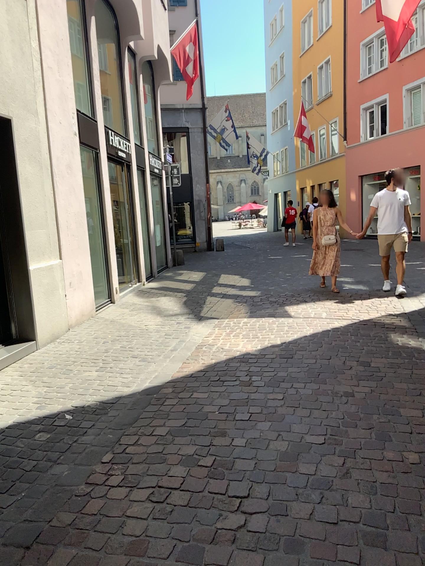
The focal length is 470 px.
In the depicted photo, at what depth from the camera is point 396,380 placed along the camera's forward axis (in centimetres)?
360

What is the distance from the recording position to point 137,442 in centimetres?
286

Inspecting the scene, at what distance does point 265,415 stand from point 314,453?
0.54 metres

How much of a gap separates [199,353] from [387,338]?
6.24 ft

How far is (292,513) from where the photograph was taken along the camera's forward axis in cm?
210

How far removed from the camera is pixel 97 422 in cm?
318

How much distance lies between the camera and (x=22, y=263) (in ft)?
16.3

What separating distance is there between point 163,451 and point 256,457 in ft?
1.77

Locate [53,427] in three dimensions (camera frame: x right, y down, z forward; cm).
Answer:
(-105, 96, 312)

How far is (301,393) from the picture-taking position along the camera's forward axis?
134 inches

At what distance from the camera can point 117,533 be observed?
2055 mm

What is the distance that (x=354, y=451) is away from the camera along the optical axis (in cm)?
259

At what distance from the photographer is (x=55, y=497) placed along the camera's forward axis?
7.78 ft

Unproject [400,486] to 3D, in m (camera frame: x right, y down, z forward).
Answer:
(0.90, 0.98, 2.27)

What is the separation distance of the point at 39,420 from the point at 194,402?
3.47ft

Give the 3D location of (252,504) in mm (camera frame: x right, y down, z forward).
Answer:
(179, 1024, 2174)
